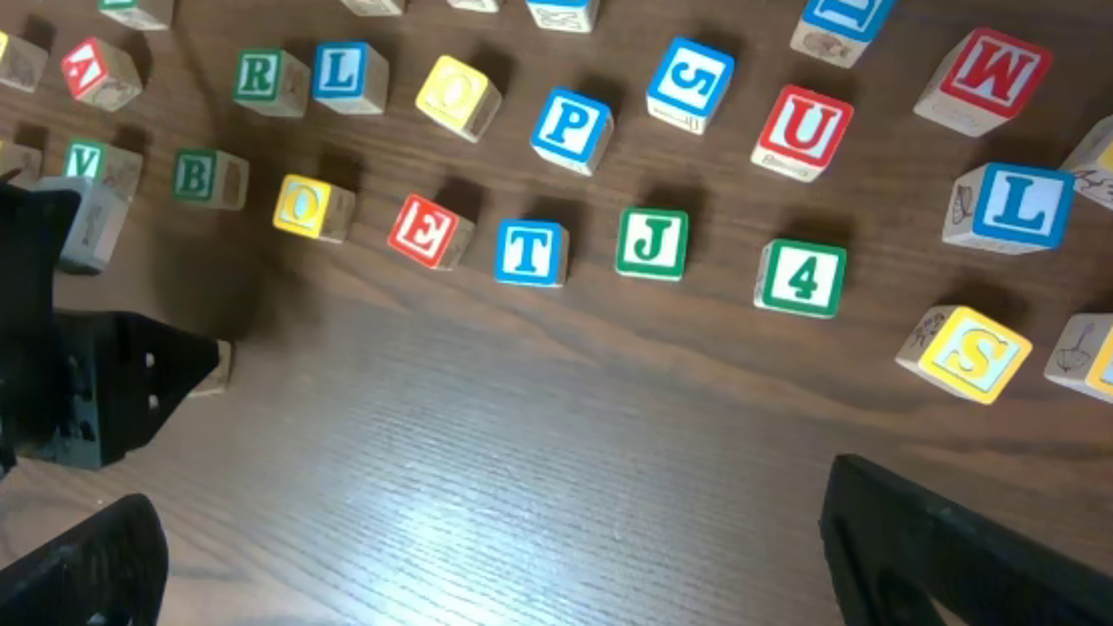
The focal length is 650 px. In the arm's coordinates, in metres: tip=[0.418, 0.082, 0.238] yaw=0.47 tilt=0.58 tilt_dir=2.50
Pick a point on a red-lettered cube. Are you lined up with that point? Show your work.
Red-lettered cube: pixel (430, 235)
Going straight down, the gripper lands at: (607, 400)
Offset right in the picture ≈ -0.084 m
Offset up in the picture ≈ 0.083 m
Picture right, in the arm's axes = (cos(yaw), sin(yaw)) = (cos(0.47), sin(0.47)) = (0.892, 0.453)
Picture up, in the arm's axes = (-sin(yaw), cos(yaw)) = (-0.453, 0.892)
Move = offset right × picture right + offset up × picture up = -0.084 × (0.892, 0.453) + 0.083 × (-0.453, 0.892) = (-0.113, 0.036) m
Goal = tip + move = (0.418, 0.082) + (-0.113, 0.036) = (0.305, 0.118) m
Length of the move = √((-0.113)² + 0.036²) = 0.119 m
Lined up (within 0.02 m)? 0.119 ≥ 0.02, so no
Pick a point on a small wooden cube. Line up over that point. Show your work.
Small wooden cube: pixel (965, 354)
Going straight down, the gripper lands at: (607, 400)
Offset right in the picture ≈ 0.145 m
Offset up in the picture ≈ 0.025 m
Picture right, in the arm's axes = (cos(yaw), sin(yaw)) = (cos(0.47), sin(0.47)) = (0.892, 0.453)
Picture up, in the arm's axes = (-sin(yaw), cos(yaw)) = (-0.453, 0.892)
Move = offset right × picture right + offset up × picture up = 0.145 × (0.892, 0.453) + 0.025 × (-0.453, 0.892) = (0.118, 0.088) m
Goal = tip + move = (0.418, 0.082) + (0.118, 0.088) = (0.536, 0.170) m
Length of the move = √(0.118² + 0.088²) = 0.147 m
Lined up before the move (within 0.02 m)? 0.147 ≥ 0.02, so no
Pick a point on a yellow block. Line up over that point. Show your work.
Yellow block: pixel (305, 193)
Going straight down, the gripper lands at: (607, 400)
Offset right in the picture ≈ -0.154 m
Offset up in the picture ≈ 0.109 m
Picture right, in the arm's axes = (cos(yaw), sin(yaw)) = (cos(0.47), sin(0.47)) = (0.892, 0.453)
Picture up, in the arm's axes = (-sin(yaw), cos(yaw)) = (-0.453, 0.892)
Move = offset right × picture right + offset up × picture up = -0.154 × (0.892, 0.453) + 0.109 × (-0.453, 0.892) = (-0.187, 0.027) m
Goal = tip + move = (0.418, 0.082) + (-0.187, 0.027) = (0.231, 0.109) m
Length of the move = √((-0.187)² + 0.027²) = 0.189 m
Lined up before the move (within 0.02 m)? 0.189 ≥ 0.02, so no
